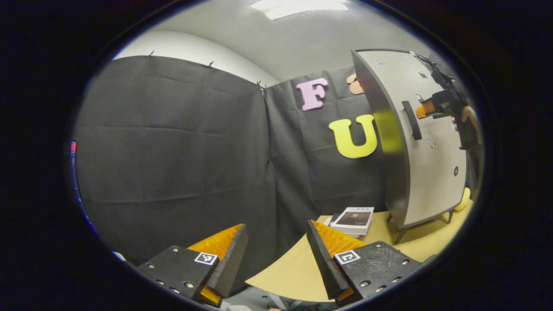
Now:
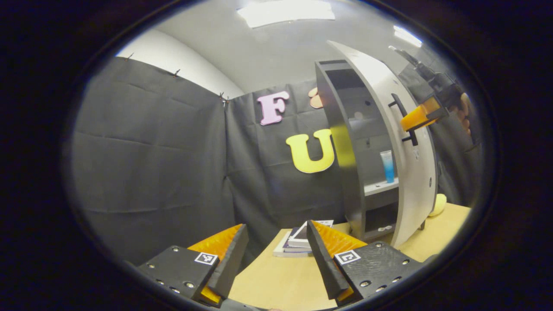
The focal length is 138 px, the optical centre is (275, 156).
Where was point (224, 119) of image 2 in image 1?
[265, 105]
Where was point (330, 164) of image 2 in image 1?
[373, 149]
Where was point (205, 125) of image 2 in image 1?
[246, 112]
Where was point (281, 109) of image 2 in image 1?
[322, 94]
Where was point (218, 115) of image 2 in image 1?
[258, 102]
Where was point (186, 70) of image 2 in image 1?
[217, 62]
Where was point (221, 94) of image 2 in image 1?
[258, 82]
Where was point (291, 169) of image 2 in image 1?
[334, 154]
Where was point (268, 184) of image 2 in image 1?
[312, 169]
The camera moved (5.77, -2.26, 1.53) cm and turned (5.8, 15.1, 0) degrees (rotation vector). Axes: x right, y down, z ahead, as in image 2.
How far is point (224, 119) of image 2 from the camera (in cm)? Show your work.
Same point in image 1: (265, 105)
Lens distortion: too large to triangulate
Depth by eye ≈ 131.2 cm
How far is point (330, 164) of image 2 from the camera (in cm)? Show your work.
Same point in image 1: (373, 149)
Lens distortion: too large to triangulate
Depth by eye ≈ 94.6 cm
